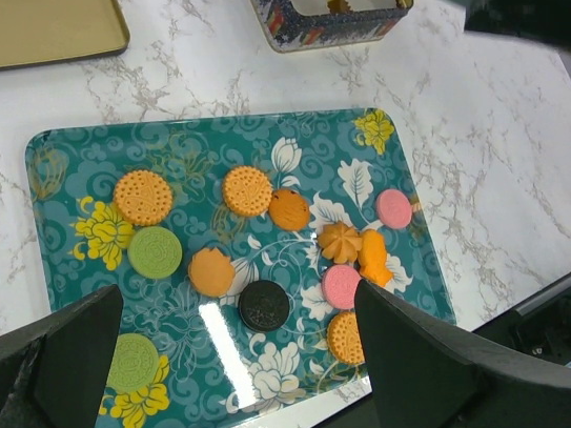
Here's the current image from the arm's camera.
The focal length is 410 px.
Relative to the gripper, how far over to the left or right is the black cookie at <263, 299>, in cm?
Right 2.2 centimeters
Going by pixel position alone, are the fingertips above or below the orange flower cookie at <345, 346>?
Above
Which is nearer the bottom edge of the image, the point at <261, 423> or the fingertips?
The point at <261, 423>
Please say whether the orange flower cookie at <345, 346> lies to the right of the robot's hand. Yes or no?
Yes
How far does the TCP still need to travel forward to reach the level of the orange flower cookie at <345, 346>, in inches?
Approx. 3.4 inches
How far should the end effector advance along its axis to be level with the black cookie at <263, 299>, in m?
Approx. 0.110 meters
